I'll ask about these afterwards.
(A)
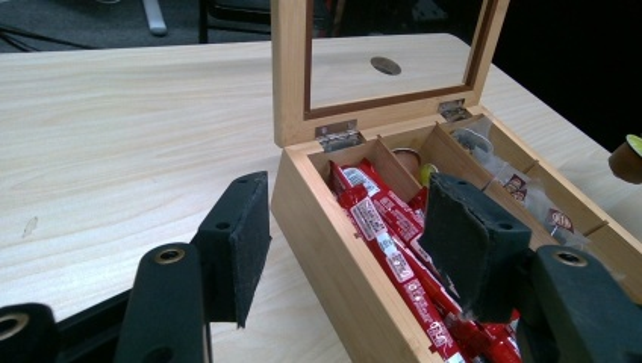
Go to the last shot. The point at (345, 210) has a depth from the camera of 21.2 centimeters.
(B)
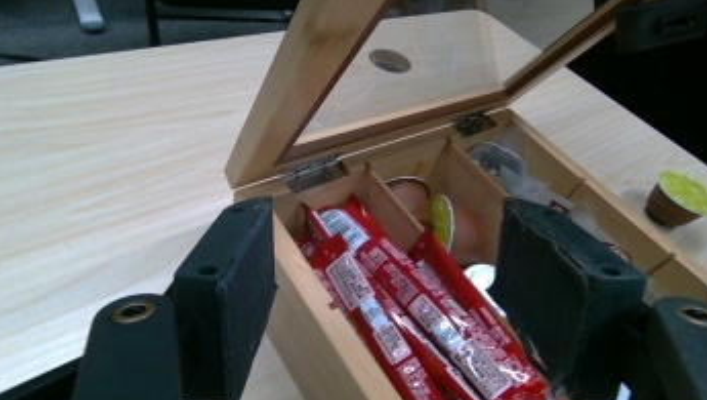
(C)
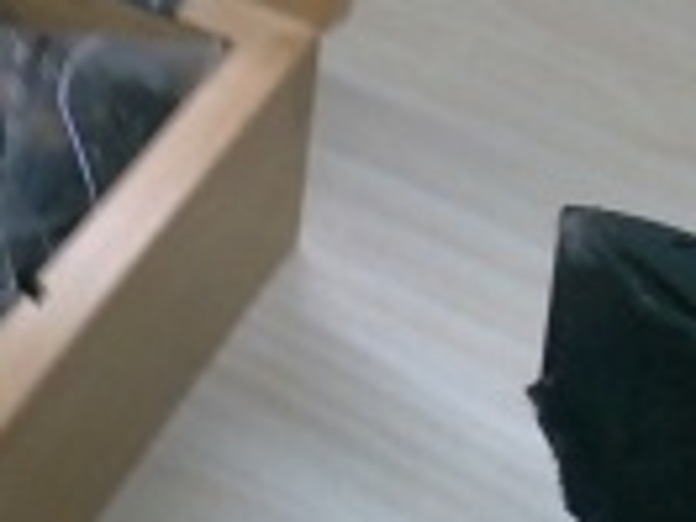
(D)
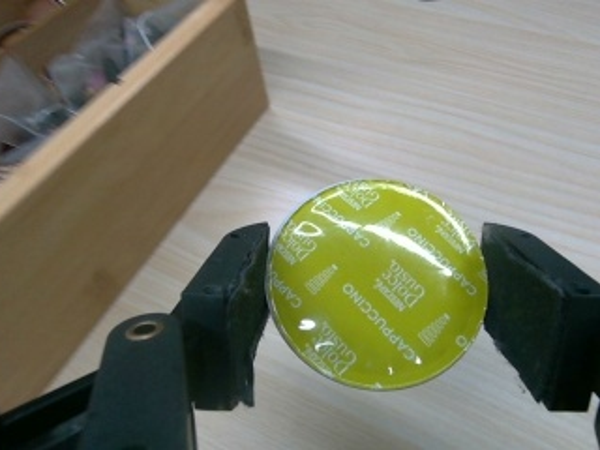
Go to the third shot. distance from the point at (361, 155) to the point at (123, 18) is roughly 9.2 centimeters
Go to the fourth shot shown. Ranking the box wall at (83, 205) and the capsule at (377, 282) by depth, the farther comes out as the box wall.
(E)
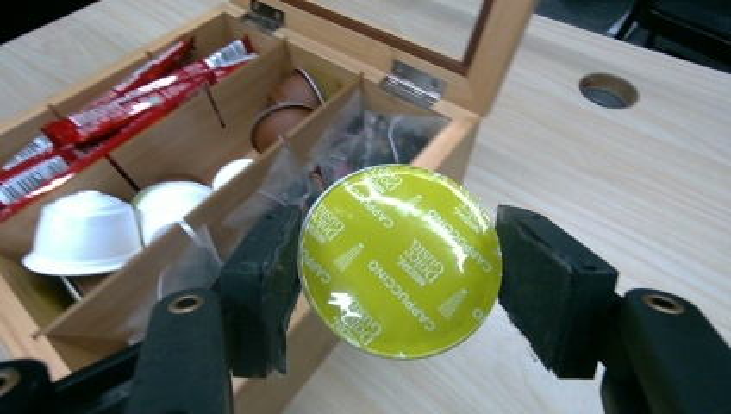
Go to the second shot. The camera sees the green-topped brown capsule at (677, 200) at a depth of 38.2 centimeters.
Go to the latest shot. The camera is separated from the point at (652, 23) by 82.9 centimeters.
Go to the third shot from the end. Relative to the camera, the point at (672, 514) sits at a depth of 8.7 centimeters.
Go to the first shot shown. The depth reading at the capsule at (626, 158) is 32.7 centimeters.
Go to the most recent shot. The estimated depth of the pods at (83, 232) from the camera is 17.9 centimeters.
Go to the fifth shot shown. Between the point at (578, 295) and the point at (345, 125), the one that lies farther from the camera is the point at (345, 125).
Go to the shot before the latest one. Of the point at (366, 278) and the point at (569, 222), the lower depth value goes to the point at (366, 278).
